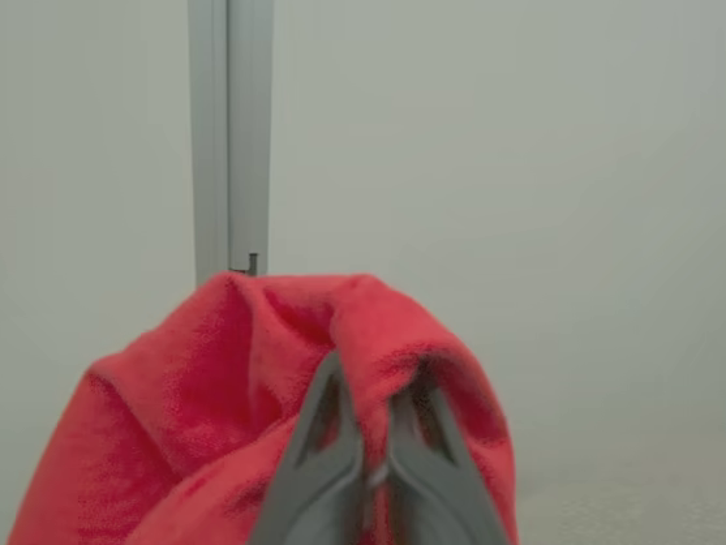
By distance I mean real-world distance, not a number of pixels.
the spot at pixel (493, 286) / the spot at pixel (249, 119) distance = 33 centimeters
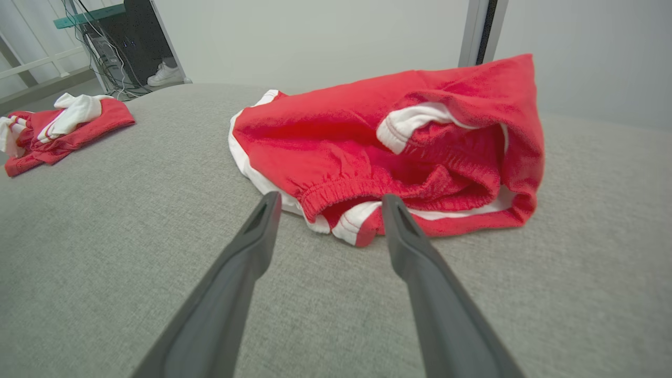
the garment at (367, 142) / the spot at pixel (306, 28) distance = 58 centimeters
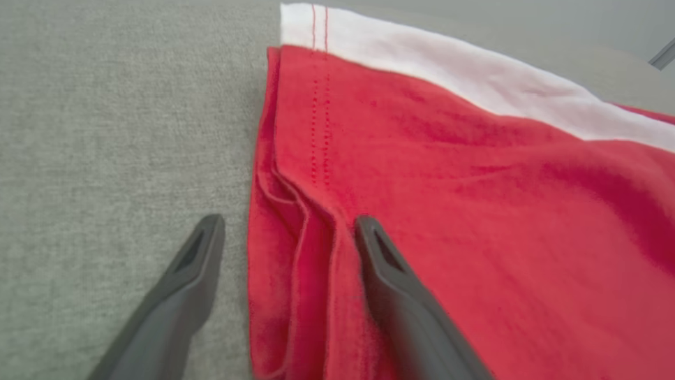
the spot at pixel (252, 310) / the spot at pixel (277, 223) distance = 3 centimeters
